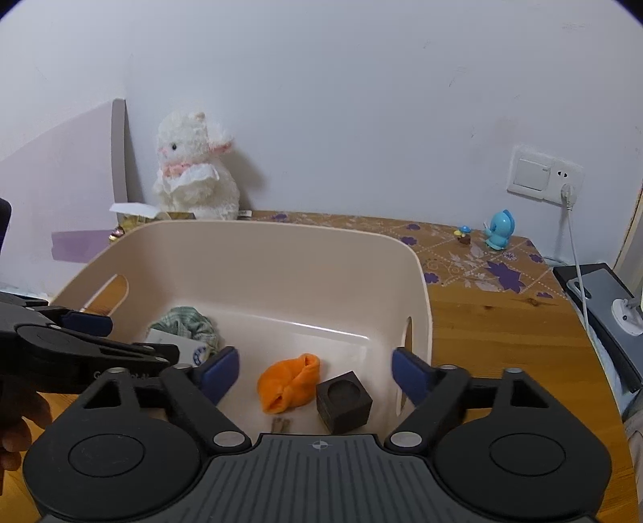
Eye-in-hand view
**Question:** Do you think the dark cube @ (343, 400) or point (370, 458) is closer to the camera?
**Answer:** point (370, 458)

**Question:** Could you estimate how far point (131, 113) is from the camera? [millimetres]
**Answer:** 468

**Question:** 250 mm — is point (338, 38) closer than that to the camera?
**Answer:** no

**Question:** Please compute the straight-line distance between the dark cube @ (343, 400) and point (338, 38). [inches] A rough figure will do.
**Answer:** 19

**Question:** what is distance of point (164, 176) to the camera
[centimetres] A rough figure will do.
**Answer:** 43

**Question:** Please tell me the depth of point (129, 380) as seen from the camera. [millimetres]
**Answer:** 74

